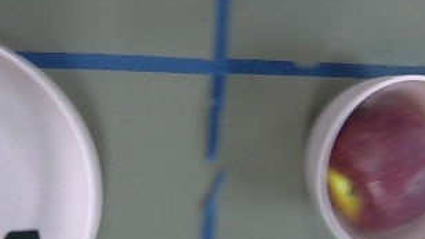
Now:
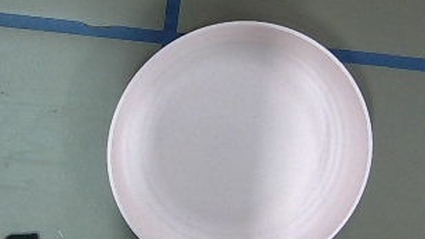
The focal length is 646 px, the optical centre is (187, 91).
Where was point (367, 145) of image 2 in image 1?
[85, 167]
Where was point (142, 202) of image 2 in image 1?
out of view
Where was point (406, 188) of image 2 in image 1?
[156, 218]
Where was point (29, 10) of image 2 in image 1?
out of view
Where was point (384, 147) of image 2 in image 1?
[121, 170]
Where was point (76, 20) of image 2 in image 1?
out of view
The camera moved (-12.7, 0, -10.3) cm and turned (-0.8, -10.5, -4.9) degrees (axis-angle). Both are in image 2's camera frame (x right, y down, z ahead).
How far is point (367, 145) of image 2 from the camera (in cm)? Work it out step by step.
In image 1: (85, 167)
Lens distortion: small
Corrected for the turn = (85, 167) rotated by (0.8, 10.5, 4.9) degrees = (199, 153)
Shift in x = 199 - 367 = -168 px
Pixels from centre = 199 - 187 = 12 px
Depth = (focal length · move right - pixels from centre · move ahead) / shift = (646 · (-12.7) - 12 · (-10.3)) / (-168) = (-8204.2 - (-123.6)) / (-168) = -8080.6 / (-168) = 48.1 cm
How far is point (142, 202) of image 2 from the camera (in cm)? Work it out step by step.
In image 1: out of view, so can't triangulate
Estimated depth ≈ 49.4 cm
